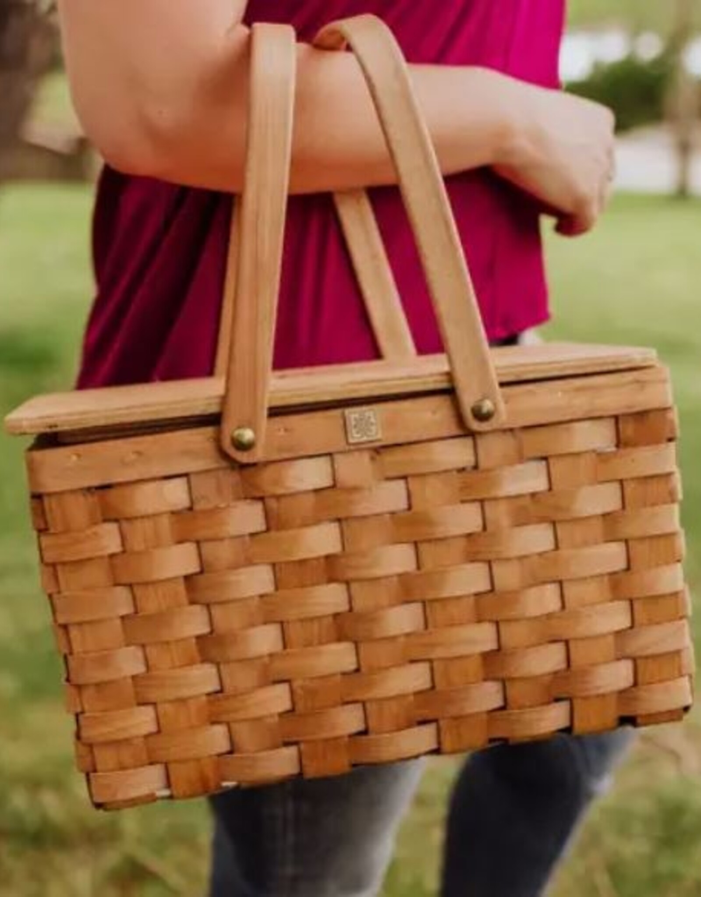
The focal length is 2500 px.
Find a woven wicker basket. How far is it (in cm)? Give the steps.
Location: (358, 517)
Endpoints: (57, 614), (670, 421)
Size in pixels = sqrt((670 - 57)^2 + (614 - 421)^2) = 643 px
True size: about 38.3 cm
Depth = focal length * true size / size in pixels = 2500 * 38.3 / 643 = 148.9 cm
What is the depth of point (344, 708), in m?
1.509
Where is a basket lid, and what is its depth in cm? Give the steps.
Location: (309, 387)
Endpoints: (9, 419), (651, 351)
Size in pixels = sqrt((651 - 9)^2 + (419 - 351)^2) = 646 px
True size: about 37.7 cm
Depth = focal length * true size / size in pixels = 2500 * 37.7 / 646 = 145.9 cm
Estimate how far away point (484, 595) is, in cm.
151.5
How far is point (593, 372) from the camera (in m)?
1.510
